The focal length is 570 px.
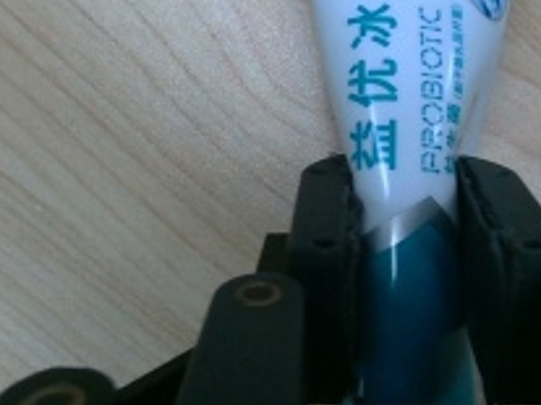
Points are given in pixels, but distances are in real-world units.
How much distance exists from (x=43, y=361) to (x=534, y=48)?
119mm

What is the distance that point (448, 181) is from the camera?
0.08 meters

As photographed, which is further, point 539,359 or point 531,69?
point 531,69

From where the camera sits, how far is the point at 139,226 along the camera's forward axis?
0.12 metres

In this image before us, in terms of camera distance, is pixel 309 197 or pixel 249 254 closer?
pixel 309 197

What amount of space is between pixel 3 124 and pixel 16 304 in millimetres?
37

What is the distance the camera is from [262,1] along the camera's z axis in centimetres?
11.9

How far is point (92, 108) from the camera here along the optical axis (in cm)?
12.3

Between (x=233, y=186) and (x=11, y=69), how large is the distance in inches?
2.06

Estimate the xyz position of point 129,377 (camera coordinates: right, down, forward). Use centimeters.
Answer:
(-2.7, 3.5, 12.1)

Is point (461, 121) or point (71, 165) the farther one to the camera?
point (71, 165)

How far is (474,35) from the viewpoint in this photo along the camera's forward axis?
8.3 centimetres

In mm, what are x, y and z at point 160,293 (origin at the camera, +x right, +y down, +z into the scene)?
(-21, 18, 120)

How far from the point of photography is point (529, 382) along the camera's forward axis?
71 mm

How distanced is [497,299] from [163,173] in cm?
7.4

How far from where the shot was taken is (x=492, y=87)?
4.35 inches

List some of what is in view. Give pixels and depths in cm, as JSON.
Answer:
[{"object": "worktop", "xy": [1, 50], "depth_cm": 12.6}, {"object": "toothpaste tube", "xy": [414, 50], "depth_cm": 8.2}]

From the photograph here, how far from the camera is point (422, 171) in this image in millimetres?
83
